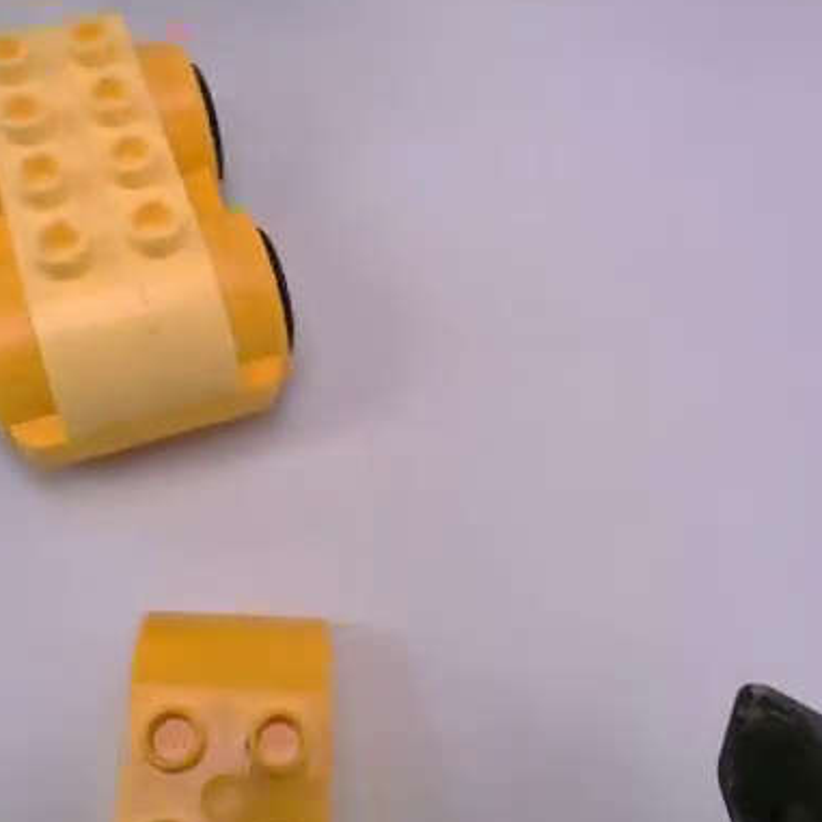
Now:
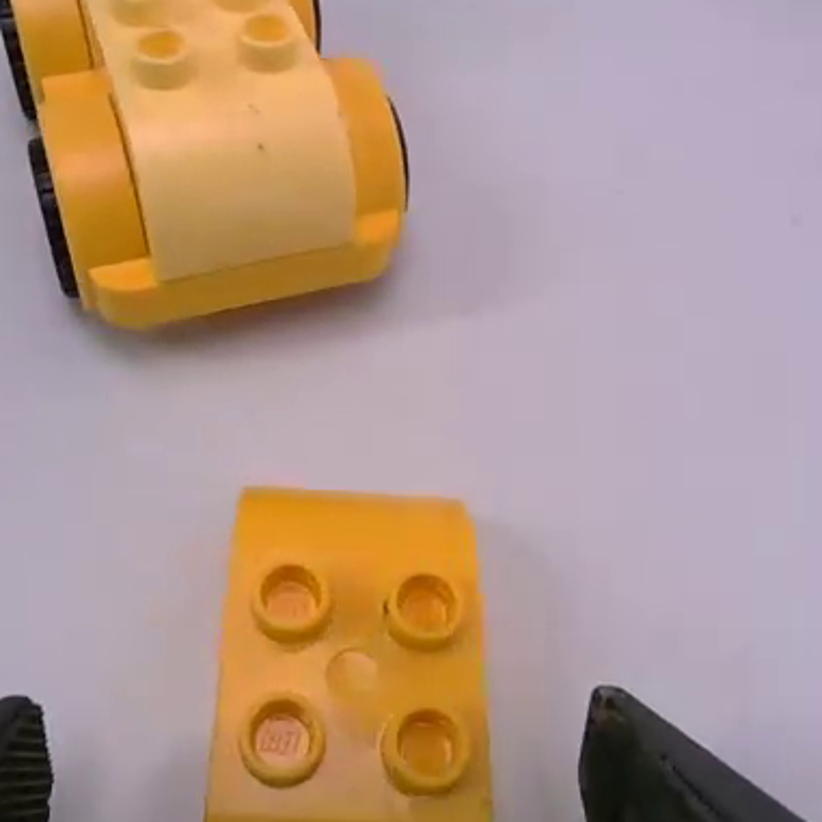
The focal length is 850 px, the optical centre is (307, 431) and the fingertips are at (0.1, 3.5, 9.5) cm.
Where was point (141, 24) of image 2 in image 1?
[43, 209]
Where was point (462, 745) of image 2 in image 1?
out of view
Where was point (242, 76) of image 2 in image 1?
[134, 261]
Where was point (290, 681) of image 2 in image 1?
[170, 807]
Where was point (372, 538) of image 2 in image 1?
[239, 688]
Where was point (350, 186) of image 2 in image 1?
[231, 352]
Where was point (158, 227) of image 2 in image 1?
[63, 396]
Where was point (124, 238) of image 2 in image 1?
[35, 394]
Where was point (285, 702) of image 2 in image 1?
out of view
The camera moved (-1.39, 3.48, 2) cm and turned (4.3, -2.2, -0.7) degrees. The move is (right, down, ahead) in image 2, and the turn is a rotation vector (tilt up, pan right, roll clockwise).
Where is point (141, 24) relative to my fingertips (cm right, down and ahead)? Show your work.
In image 1: (43, 209)
Lens distortion: small
With the camera's turn undone = (43, 209) rotated by (-4.3, 2.2, 0.7) degrees = (85, 275)
Shift in y = 275 − 24 = 251 px
Pixels from centre = 275 − 431 = -156 px
Depth = (focal length × move down − pixels from centre × move ahead) / shift = (850 × 3.48 − (-156) × 2) / 251 = (2958 − (-312)) / 251 = 3270 / 251 = 13.0 cm
Right of the camera = (x − centre x) × depth / focal length = (141 − 307) × 13.0 / 850 = -2.5 cm
Down from the camera = (y − centre y) × depth / focal length = (24 − 431) × 13.0 / 850 = -6.2 cm
From the fingertips = (right, down, depth) − fingertips = (-2.5, -6.2, 13.0) − (0.1, 3.5, 9.5) = (-2.6, -9.7, 3.5) cm
Between the fingers? no
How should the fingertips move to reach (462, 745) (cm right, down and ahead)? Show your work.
In image 1: out of view, so can't triangulate
Depth ≈ 9.1 cm
Right of the camera = (x − centre x) × depth / focal length = (462 − 307) × 9.1 / 850 = 1.7 cm
Down from the camera = (y − centre y) × depth / focal length = (745 − 431) × 9.1 / 850 = 3.4 cm
From the fingertips = (right, down, depth) − fingertips = (1.7, 3.4, 9.1) − (0.1, 3.5, 9.5) = (1.6, -0.1, -0.4) cm
Between the fingers? yes
